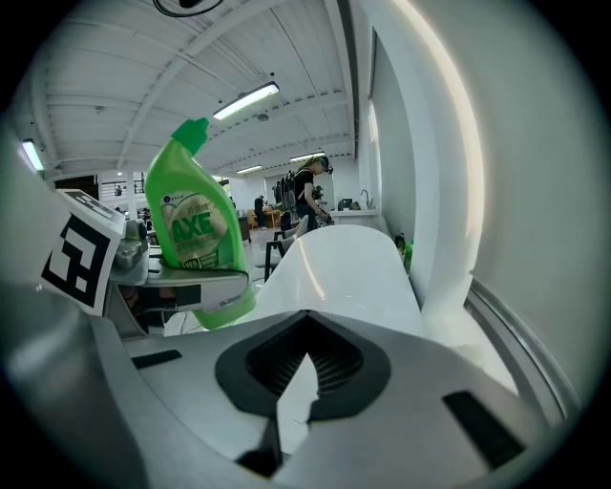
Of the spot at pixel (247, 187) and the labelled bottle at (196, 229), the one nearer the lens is the labelled bottle at (196, 229).
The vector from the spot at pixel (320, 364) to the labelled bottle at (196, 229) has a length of 0.16 m.
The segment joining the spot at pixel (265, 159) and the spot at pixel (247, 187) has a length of 1.05 m.
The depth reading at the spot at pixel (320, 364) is 0.08 m.
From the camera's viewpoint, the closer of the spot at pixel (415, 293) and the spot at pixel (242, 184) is the spot at pixel (415, 293).
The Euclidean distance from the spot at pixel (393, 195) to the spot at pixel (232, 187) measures 4.50 m.
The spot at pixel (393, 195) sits 1.29 m from the camera.
